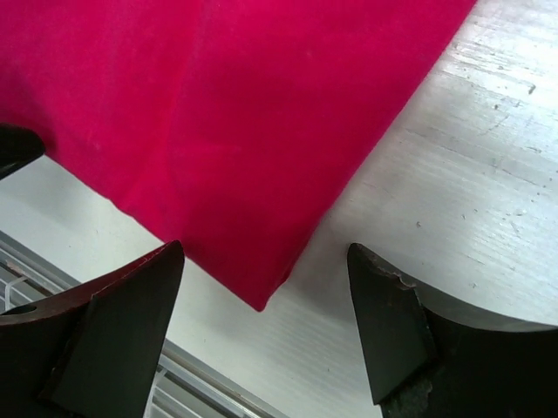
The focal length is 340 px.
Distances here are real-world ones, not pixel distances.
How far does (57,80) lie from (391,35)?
15.2 centimetres

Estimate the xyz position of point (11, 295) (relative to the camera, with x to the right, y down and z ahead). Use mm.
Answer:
(-220, 67, 277)

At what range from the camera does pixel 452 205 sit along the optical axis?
0.129 metres

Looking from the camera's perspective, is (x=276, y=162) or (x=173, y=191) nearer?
(x=276, y=162)

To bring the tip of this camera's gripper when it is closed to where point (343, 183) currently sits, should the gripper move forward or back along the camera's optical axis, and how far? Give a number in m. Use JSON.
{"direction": "back", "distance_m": 0.022}

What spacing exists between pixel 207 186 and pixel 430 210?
90 mm

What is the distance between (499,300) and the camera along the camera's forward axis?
0.432ft

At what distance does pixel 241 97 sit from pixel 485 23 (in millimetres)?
85

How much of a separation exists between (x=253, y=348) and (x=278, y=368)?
17mm

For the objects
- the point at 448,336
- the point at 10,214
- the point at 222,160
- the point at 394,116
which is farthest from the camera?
the point at 10,214

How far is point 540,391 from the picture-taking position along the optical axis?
45 mm

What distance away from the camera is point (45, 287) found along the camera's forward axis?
0.266 m

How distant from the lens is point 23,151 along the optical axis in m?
0.154

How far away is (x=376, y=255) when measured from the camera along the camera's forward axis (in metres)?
0.126

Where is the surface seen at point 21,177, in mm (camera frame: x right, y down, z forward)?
(-171, -25, 224)

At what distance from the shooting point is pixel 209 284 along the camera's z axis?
0.186 m

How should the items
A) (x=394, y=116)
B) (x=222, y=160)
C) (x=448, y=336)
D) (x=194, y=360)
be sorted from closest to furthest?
(x=448, y=336) → (x=394, y=116) → (x=222, y=160) → (x=194, y=360)

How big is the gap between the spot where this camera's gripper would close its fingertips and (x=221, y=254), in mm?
20

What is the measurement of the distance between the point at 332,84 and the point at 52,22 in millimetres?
136

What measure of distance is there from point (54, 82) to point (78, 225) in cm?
9.0

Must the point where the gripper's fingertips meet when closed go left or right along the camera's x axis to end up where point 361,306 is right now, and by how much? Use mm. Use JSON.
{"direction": "right", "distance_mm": 37}

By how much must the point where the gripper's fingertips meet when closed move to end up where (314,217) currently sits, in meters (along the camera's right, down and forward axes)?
(0.020, -0.015, -0.015)

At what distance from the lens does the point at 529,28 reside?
107 millimetres

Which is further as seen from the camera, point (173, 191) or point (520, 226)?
point (173, 191)

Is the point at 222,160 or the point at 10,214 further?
the point at 10,214

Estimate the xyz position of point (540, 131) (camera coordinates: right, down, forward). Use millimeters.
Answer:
(87, -28, 113)

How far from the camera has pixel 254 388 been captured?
0.195 meters
